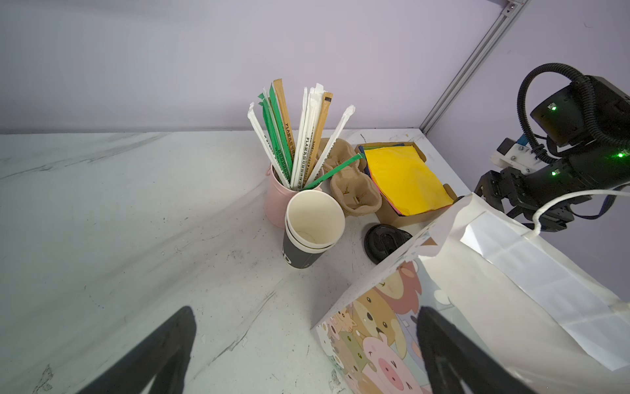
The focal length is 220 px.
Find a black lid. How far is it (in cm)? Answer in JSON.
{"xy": [386, 238], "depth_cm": 45.4}
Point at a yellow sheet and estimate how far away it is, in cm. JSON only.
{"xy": [403, 178], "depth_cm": 54.8}
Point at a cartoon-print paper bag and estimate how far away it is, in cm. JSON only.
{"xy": [364, 334], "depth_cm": 21.7}
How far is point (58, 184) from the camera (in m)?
0.38
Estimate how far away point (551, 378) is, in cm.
21.7
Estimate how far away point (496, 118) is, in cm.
65.6
